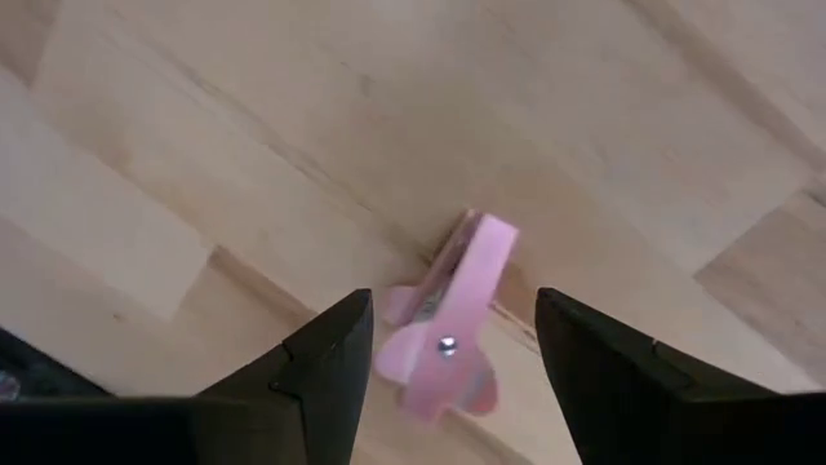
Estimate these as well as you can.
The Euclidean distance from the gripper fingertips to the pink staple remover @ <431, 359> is 1.6 centimetres.
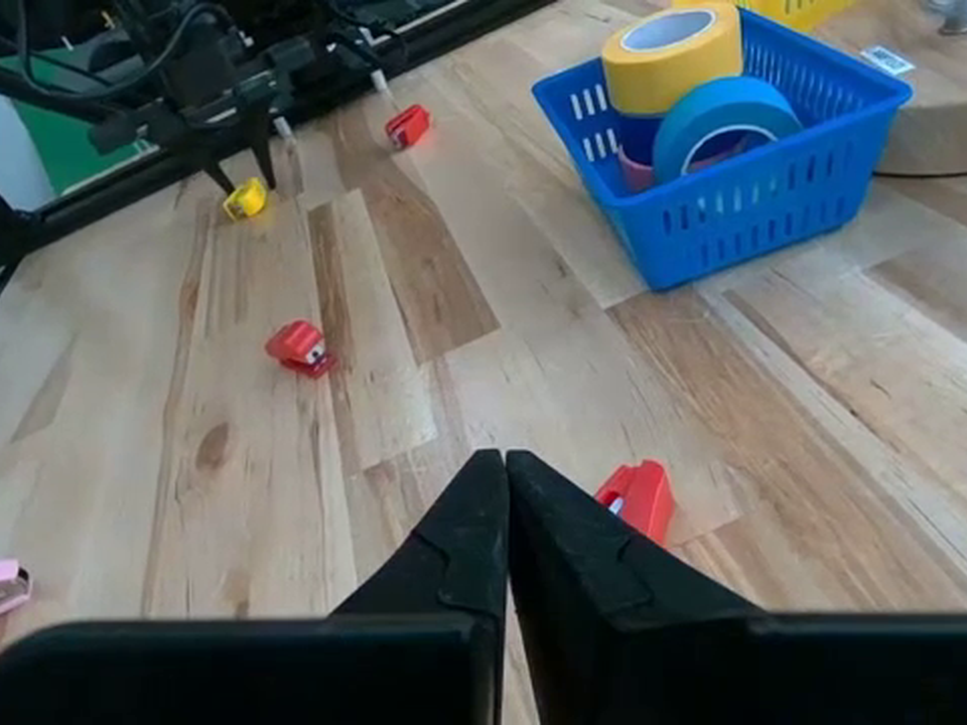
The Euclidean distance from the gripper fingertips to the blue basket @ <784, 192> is 20.5 centimetres.
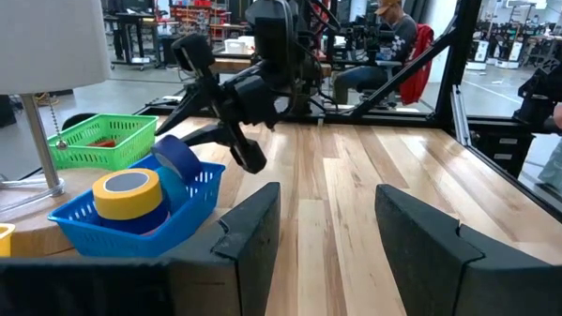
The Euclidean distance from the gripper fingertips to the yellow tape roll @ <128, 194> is 26.1 centimetres.
